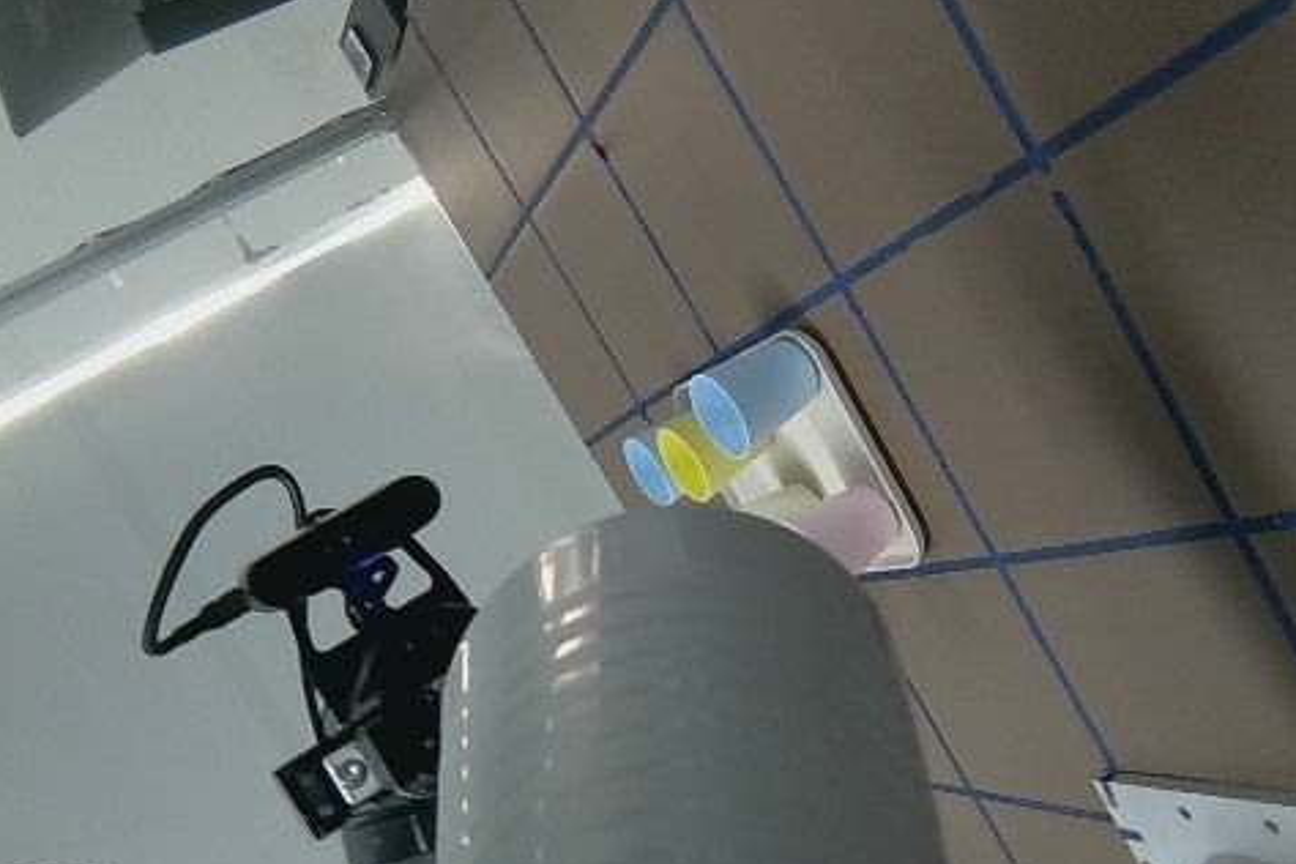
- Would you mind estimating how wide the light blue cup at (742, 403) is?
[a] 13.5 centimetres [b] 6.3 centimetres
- b
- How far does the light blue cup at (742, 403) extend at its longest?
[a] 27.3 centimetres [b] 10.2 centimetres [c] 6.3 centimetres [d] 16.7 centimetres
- b
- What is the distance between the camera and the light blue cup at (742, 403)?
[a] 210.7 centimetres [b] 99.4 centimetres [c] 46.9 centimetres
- b
